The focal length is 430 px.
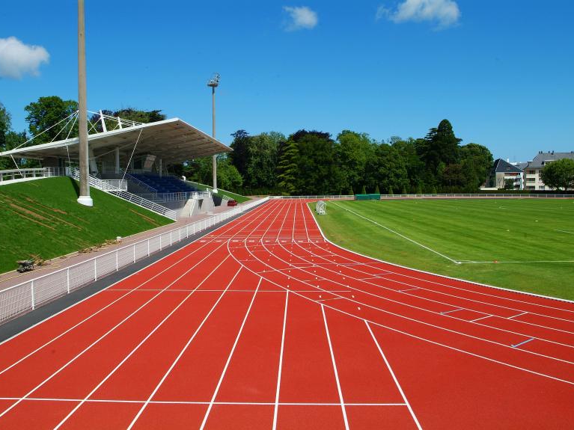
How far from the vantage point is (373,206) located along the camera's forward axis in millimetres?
58795

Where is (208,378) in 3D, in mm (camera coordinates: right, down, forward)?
(-1441, 2990, 7938)

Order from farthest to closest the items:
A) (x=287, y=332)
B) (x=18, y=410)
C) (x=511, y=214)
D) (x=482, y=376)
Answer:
(x=511, y=214) → (x=287, y=332) → (x=482, y=376) → (x=18, y=410)

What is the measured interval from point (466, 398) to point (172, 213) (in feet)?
122

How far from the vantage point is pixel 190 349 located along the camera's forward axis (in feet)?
30.5

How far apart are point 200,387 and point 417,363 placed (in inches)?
166

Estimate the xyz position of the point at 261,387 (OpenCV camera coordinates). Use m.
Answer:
(-0.45, 3.01, 7.60)

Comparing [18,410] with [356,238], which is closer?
[18,410]

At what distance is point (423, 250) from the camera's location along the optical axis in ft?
74.9

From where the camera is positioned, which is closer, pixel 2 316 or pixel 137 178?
pixel 2 316

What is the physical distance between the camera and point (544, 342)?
9.74 meters

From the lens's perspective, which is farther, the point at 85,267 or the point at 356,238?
the point at 356,238

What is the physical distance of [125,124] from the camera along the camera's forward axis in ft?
258

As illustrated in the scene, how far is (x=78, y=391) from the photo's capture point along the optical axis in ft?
24.3

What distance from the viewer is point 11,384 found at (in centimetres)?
772

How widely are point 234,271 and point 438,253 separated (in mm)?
10518

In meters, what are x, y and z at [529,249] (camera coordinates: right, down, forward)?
(12.72, 1.81, 23.03)

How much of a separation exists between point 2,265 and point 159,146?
121 feet

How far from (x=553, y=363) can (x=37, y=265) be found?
18.4 m

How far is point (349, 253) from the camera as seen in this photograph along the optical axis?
2262 centimetres

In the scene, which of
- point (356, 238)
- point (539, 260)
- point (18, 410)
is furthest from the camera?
point (356, 238)

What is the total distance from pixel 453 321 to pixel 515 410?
445cm

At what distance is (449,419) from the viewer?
21.7 ft
